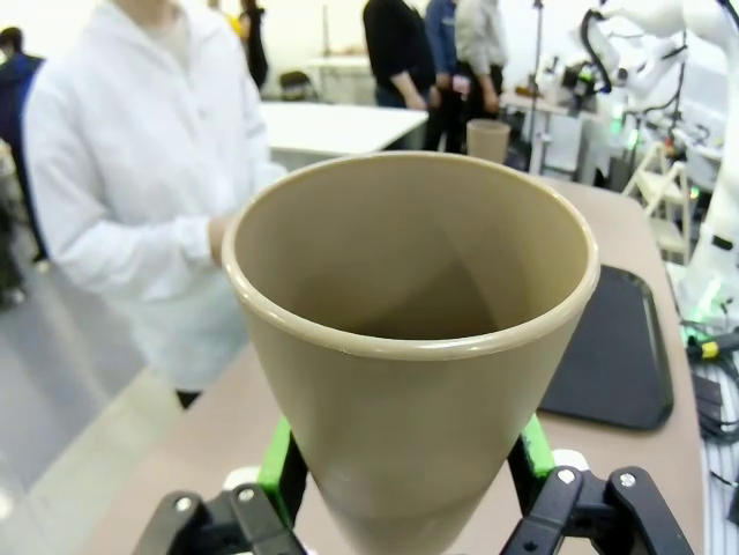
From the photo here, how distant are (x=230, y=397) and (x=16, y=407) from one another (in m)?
1.682

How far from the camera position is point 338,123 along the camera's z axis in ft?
4.850

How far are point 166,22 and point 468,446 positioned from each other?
0.708 m

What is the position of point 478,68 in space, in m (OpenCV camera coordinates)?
(0.585, -1.158, 2.003)

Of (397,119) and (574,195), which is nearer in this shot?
(574,195)

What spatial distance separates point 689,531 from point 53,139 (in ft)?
2.960

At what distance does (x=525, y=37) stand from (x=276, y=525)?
131.02 inches

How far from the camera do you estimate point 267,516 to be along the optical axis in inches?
3.22

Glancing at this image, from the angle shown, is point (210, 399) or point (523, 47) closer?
point (210, 399)

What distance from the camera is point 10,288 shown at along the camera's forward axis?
1.818 meters

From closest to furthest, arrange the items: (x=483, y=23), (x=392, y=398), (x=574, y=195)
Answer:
(x=392, y=398) → (x=574, y=195) → (x=483, y=23)

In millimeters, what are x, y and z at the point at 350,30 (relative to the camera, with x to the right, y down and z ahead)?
(-169, -2209, 3197)

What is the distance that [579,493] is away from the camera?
0.271 feet

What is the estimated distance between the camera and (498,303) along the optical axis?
0.391ft

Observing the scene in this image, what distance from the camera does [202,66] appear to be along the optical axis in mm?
595

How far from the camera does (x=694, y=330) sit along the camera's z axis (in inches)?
27.61

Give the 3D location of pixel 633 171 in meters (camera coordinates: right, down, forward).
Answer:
(1.438, -0.616, 1.921)

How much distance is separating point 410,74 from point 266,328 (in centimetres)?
195.7

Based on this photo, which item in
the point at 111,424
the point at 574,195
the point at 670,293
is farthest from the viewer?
the point at 111,424

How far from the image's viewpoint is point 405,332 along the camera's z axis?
14.0cm

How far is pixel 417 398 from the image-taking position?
6.3 cm

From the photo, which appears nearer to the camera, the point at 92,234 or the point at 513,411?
the point at 513,411

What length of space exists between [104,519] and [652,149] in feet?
7.919
